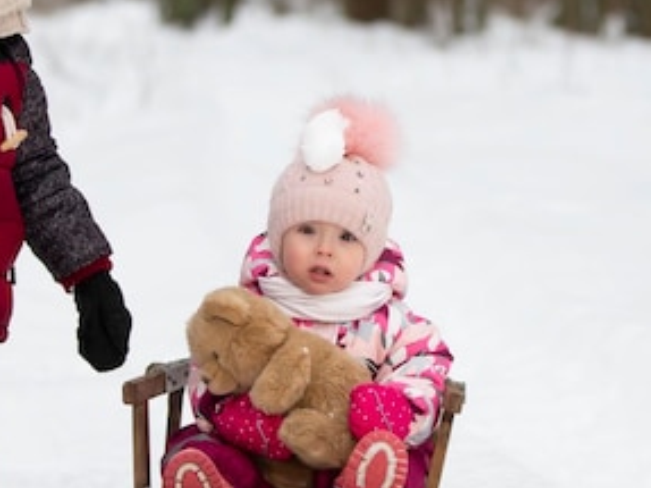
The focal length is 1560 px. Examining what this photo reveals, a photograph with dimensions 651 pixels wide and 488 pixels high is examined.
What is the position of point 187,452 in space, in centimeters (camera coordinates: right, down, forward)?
(-31, 47, 349)

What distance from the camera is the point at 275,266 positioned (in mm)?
3844

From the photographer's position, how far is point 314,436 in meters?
3.49

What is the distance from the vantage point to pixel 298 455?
11.6 ft

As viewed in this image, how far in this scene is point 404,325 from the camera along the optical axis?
12.4 ft

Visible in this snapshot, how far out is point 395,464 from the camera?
11.2ft

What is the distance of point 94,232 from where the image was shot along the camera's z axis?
11.5 feet

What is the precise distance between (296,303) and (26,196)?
70 centimetres

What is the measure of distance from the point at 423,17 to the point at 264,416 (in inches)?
534

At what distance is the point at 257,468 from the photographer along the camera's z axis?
12.1 feet

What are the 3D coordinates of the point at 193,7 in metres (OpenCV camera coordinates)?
(-1.46, -2.62, 17.22)

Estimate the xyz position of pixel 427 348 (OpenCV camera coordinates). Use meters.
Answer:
(0.24, 0.25, 3.71)

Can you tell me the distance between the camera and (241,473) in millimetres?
3599

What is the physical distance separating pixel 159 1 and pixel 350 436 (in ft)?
48.7

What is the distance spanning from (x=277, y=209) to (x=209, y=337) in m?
0.42

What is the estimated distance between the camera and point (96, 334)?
3.44 meters
